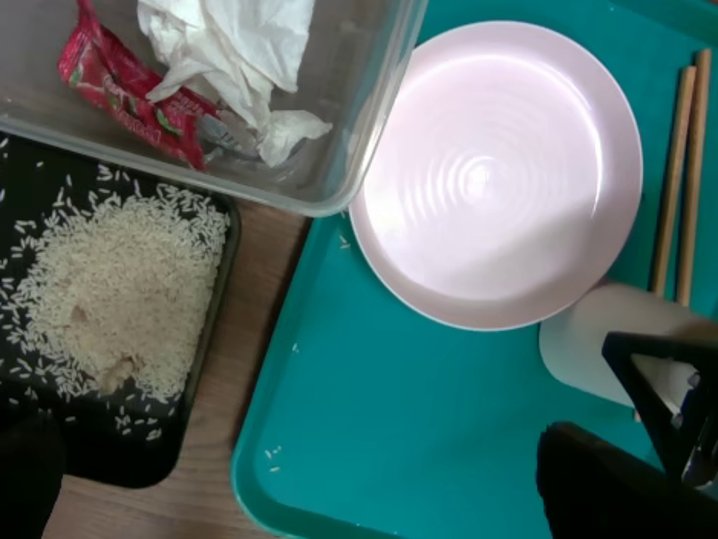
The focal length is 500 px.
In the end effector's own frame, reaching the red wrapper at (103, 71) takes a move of 10.3 centimetres left, 5.0 centimetres up and 19.9 centimetres forward.
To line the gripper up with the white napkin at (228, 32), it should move 3.9 centimetres left and 6.7 centimetres up.
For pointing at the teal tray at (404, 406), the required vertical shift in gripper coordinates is down.
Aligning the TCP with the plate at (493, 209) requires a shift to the right.
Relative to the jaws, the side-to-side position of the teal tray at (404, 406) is 6.8 centimetres right.
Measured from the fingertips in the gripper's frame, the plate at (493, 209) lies 12.3 centimetres right, 3.7 centimetres down and 23.6 centimetres forward.
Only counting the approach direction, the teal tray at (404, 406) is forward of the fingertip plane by 19.1 centimetres.
